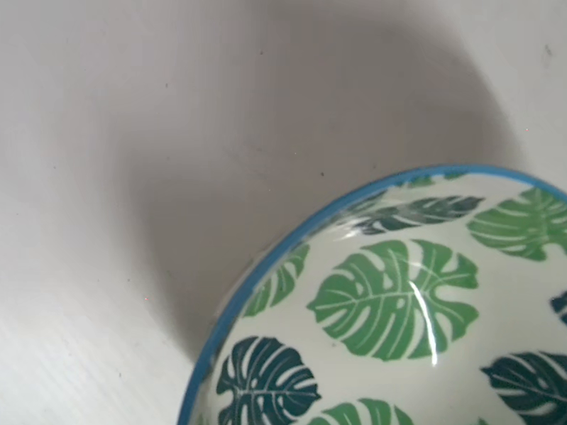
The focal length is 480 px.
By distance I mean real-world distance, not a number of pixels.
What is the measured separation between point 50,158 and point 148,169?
0.030 metres

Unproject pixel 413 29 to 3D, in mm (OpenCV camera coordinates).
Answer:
(38, -54, 165)

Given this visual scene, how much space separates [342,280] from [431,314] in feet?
0.099

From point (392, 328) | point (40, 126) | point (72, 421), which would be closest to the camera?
point (40, 126)

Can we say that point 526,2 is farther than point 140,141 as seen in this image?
Yes

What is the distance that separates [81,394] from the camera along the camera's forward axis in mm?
146

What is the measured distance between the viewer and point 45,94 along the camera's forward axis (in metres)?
0.123

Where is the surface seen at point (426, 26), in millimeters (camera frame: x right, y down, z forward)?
(42, -55, 167)

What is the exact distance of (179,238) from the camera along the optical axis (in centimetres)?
14.8

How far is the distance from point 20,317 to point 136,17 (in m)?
0.092

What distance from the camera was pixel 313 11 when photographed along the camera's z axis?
15.1 cm

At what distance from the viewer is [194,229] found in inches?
5.90

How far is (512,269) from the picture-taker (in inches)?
6.12

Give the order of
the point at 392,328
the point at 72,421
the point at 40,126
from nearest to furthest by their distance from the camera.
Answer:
the point at 40,126 → the point at 72,421 → the point at 392,328

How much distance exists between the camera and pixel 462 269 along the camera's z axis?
16.1 cm

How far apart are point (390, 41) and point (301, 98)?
0.033 metres

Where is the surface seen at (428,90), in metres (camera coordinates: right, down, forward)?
(0.044, -0.037, 0.172)

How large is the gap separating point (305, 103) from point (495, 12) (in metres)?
0.068

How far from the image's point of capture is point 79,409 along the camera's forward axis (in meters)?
0.147

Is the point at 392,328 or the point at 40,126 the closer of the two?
the point at 40,126

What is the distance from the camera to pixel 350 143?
0.165 metres

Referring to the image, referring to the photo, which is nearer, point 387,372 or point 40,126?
point 40,126
